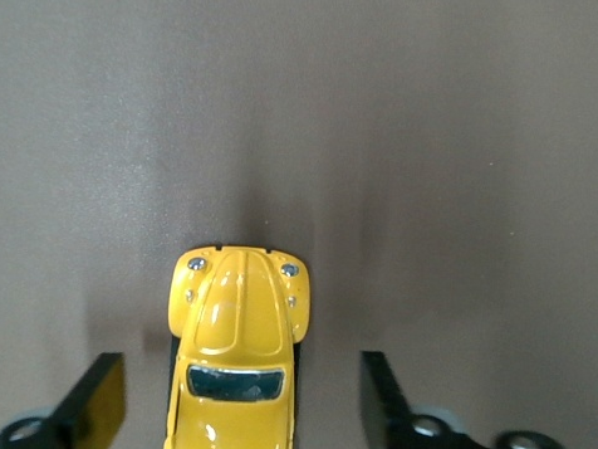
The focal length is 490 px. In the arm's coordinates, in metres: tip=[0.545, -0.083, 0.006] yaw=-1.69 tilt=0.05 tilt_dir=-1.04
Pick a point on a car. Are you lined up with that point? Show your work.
Car: pixel (240, 394)
Spot straight below the gripper: (242, 368)
Gap right in the picture ≈ 0.000 m
Gap up in the picture ≈ 0.000 m
Picture right, in the arm's axes = (cos(yaw), sin(yaw)) = (cos(-1.69), sin(-1.69)) = (-0.119, -0.993)
Picture up, in the arm's axes = (-sin(yaw), cos(yaw)) = (0.993, -0.119)
Move = gap right × picture right + gap up × picture up = 0.000 × (-0.119, -0.993) + 0.000 × (0.993, -0.119) = (0.000, 0.000) m
Goal = tip + move = (0.545, -0.083) + (0.000, 0.000) = (0.545, -0.083) m
Distance to move = √(0.000² + 0.000²) = 0.000 m
Lined up (within 0.02 m)? 0.000 < 0.02, so yes
